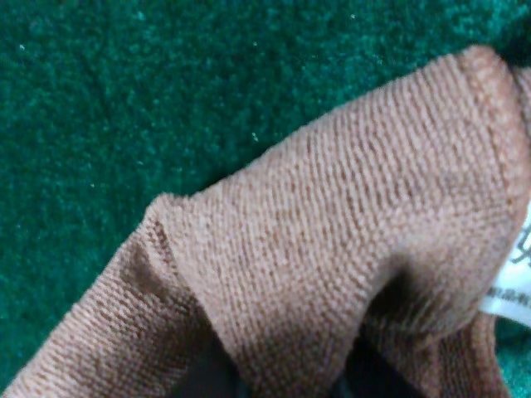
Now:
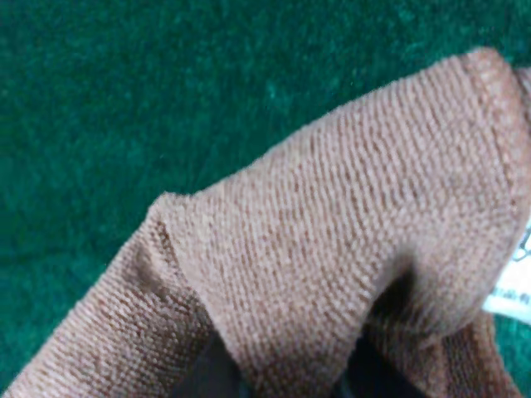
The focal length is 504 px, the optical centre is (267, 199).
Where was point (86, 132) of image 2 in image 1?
out of view
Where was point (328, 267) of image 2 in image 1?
moved
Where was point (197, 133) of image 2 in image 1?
[81, 267]
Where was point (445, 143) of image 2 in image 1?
moved
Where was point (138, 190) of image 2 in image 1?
[1, 346]
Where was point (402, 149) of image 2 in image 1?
moved
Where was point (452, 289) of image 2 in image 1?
moved
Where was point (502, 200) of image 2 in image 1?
moved
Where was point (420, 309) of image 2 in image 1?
moved
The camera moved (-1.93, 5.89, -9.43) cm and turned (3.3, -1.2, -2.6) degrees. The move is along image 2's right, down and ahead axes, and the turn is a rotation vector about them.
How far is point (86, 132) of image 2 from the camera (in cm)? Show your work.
Match in image 1: out of view, so can't triangulate
Estimated depth ≈ 25.5 cm
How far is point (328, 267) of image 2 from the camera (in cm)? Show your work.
Match in image 1: it moved, so can't triangulate
Estimated depth ≈ 8.4 cm
